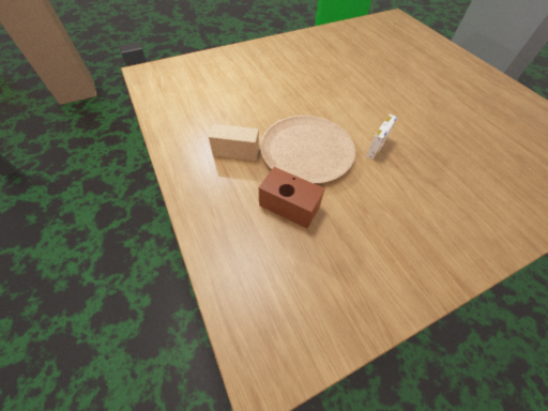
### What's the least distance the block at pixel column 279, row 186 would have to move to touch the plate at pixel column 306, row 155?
2.1 cm

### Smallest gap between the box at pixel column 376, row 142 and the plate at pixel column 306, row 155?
3.2 cm

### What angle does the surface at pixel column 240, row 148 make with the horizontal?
90°

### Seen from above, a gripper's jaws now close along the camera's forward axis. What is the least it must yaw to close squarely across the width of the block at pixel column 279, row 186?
29°

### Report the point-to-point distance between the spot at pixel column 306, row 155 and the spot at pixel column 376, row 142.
17.2 cm

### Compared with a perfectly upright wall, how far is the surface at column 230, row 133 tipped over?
89°

